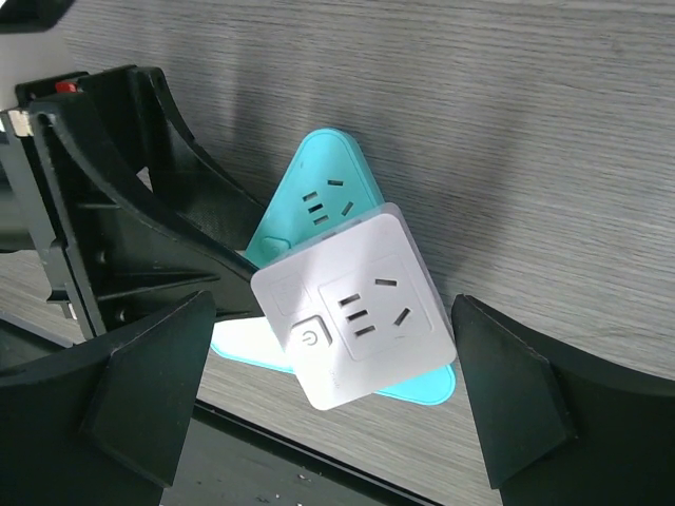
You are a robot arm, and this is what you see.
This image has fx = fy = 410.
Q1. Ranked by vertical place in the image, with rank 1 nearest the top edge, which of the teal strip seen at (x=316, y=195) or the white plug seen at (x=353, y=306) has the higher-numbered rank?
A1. the white plug

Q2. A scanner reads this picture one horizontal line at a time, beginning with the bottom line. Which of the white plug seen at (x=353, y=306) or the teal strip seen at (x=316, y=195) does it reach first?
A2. the white plug

